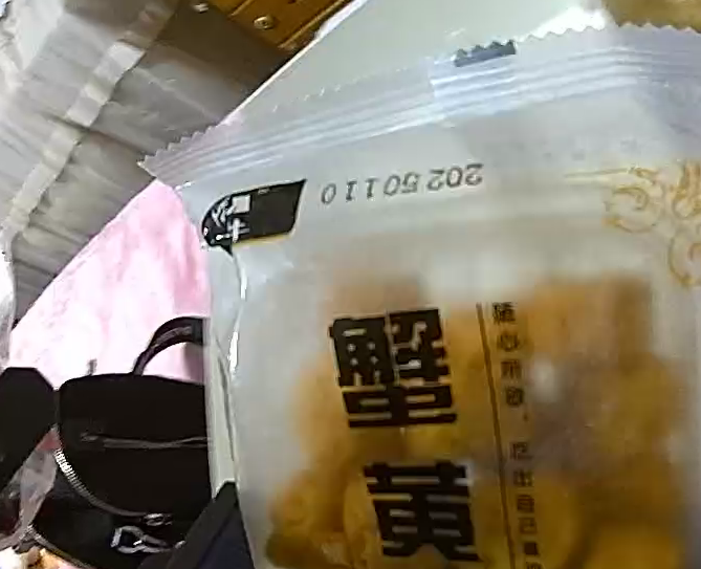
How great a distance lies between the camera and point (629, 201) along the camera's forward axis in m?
0.077

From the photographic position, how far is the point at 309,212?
101 millimetres

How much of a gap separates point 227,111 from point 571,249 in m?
1.513

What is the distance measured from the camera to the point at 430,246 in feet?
0.293

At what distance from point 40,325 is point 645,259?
1359 mm

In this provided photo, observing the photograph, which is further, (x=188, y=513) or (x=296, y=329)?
(x=188, y=513)

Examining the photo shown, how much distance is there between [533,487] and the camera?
8.3cm

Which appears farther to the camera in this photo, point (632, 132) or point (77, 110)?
point (77, 110)

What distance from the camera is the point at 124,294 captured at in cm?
94.2

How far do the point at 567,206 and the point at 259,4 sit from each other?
4.694ft

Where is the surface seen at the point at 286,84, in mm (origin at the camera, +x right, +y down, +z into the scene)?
(-41, -119, 371)

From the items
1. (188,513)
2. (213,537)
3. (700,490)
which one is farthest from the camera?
(188,513)

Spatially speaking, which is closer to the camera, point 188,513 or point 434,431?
point 434,431

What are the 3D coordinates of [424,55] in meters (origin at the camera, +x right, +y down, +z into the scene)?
(0.039, -0.133, 0.354)

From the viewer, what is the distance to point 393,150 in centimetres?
9.6

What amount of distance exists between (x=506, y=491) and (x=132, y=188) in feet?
5.710

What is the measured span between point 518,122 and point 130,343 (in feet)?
2.868

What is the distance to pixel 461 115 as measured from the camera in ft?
0.303

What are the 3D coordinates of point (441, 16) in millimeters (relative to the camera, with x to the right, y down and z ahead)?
(46, -149, 331)

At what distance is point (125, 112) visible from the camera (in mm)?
1471

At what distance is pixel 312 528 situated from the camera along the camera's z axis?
0.326 feet

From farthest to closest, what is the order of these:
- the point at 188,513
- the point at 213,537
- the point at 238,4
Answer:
the point at 238,4 → the point at 188,513 → the point at 213,537

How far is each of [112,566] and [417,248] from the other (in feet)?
1.800
